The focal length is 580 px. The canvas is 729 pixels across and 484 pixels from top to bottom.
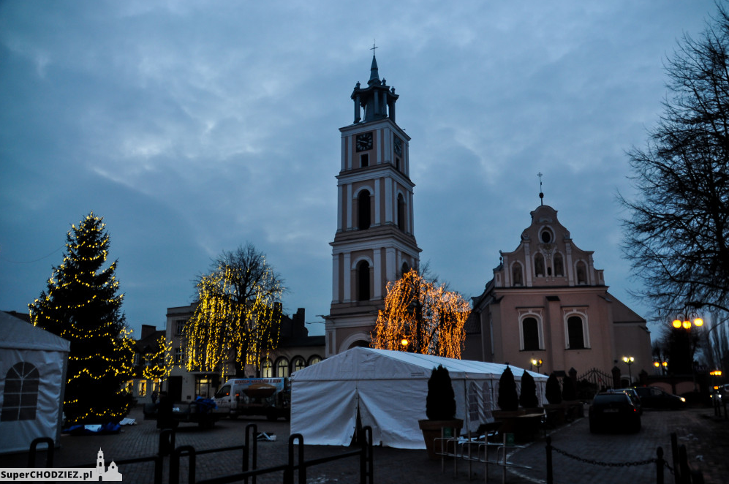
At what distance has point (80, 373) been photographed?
917 inches

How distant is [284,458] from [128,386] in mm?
16079

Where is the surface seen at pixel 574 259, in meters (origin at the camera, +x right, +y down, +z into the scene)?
(17.73, 1.45, 48.87)

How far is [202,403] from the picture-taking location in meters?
24.9

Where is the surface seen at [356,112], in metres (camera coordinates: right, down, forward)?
(-0.78, -12.60, 56.44)

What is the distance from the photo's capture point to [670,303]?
18952 millimetres

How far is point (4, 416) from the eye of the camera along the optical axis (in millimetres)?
15503

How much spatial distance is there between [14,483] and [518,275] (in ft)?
144

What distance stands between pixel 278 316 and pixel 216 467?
1388 inches

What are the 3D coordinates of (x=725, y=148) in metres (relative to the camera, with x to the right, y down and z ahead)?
(9.56, -2.49, 15.30)

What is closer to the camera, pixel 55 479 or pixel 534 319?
pixel 55 479

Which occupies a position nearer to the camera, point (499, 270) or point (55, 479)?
point (55, 479)

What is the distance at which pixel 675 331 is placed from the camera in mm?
52597

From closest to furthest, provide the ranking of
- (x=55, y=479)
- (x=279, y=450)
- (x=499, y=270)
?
(x=55, y=479), (x=279, y=450), (x=499, y=270)

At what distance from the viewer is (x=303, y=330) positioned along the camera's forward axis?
64531 millimetres

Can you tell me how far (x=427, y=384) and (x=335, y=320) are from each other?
32.1 metres

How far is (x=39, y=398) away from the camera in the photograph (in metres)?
16.6

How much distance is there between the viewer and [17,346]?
15998 millimetres

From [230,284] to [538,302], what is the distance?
25.2m

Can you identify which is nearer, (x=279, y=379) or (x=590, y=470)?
(x=590, y=470)

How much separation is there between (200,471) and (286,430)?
1124cm

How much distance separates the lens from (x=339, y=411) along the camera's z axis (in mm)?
17811

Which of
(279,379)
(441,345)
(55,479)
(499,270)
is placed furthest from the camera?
(499,270)
